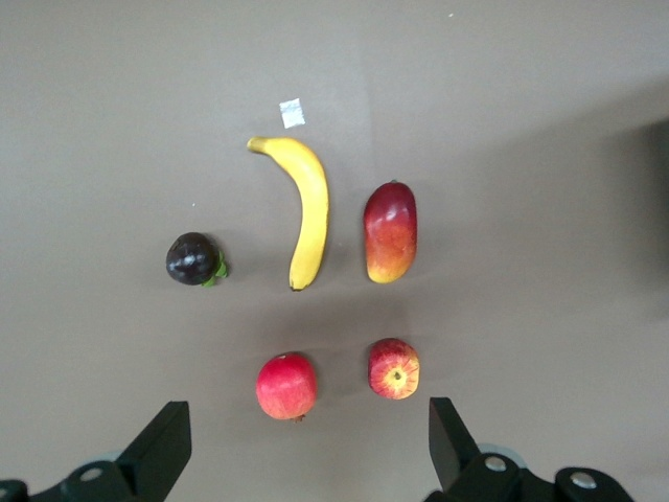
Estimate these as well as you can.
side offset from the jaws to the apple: Right: 0.078 meters.
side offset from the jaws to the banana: Left: 0.021 meters.
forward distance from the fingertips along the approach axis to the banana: 0.318 meters.
